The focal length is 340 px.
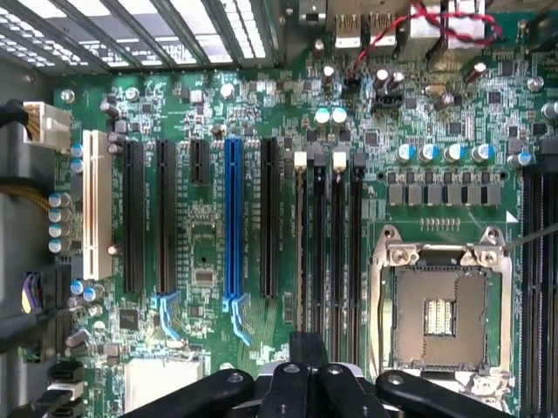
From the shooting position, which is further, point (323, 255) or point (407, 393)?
point (323, 255)

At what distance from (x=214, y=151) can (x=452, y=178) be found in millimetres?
138

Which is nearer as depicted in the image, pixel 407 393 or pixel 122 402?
pixel 407 393

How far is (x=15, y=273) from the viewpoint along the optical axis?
0.19 meters

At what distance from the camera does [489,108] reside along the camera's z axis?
0.619 ft

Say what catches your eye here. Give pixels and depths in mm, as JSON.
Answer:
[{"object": "bare processor socket", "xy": [436, 314], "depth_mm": 192}]

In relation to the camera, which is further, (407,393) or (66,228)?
(66,228)

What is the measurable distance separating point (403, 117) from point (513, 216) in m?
0.08

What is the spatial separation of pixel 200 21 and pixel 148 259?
13.4 cm

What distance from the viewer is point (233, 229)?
0.639 ft

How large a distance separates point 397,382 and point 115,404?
0.19 m

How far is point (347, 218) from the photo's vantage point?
0.642ft

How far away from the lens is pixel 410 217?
0.19 meters

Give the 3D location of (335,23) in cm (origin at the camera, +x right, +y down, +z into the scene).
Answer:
(3.1, -10.2, 18.4)

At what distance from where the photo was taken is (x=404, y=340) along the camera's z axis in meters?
0.19

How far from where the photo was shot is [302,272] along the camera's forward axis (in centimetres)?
19.8

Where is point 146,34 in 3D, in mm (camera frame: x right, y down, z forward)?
(-63, -86, 163)

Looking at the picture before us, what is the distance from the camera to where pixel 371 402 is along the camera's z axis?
8.1 centimetres
